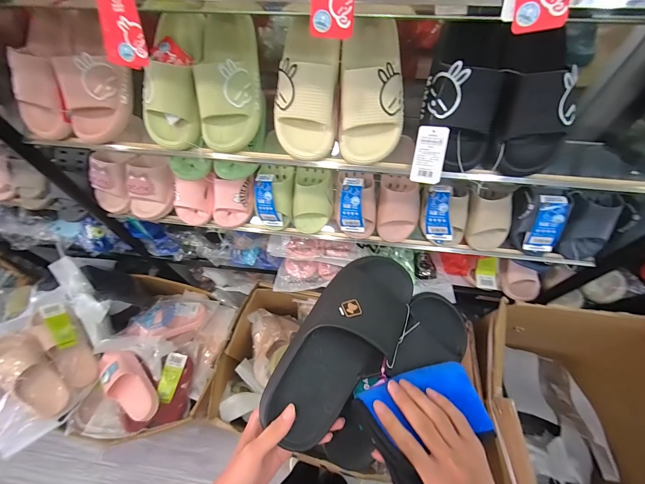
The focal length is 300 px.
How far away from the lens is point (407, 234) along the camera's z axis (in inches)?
29.81

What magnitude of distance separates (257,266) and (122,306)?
0.457 meters

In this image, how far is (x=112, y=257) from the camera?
1.163 m

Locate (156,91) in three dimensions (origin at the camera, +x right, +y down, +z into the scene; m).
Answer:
(-0.297, -0.268, 0.532)

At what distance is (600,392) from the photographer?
97.4cm

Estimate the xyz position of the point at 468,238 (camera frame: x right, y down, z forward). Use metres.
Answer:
(0.350, -0.009, 0.730)

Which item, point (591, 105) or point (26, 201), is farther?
point (26, 201)

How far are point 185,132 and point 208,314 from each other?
0.694 metres

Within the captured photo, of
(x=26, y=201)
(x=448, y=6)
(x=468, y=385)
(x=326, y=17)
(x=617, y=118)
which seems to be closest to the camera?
(x=326, y=17)

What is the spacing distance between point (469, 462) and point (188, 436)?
1.518 m

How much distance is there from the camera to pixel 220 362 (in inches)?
34.28

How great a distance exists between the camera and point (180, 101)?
0.540m

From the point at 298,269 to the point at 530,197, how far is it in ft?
2.056

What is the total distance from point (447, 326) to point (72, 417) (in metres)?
1.186

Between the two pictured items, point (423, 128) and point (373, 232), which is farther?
point (373, 232)

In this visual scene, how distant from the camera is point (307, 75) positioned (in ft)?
1.586

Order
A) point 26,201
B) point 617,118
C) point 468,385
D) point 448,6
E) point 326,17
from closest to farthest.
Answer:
point 326,17 → point 468,385 → point 448,6 → point 617,118 → point 26,201

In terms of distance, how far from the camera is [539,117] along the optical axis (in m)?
0.468

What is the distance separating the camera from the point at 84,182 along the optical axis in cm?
80.2

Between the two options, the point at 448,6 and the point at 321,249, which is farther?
the point at 321,249

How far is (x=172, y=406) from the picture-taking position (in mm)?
982

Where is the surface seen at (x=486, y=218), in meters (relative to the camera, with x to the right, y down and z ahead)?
(0.377, -0.053, 0.697)

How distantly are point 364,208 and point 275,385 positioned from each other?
1.510ft
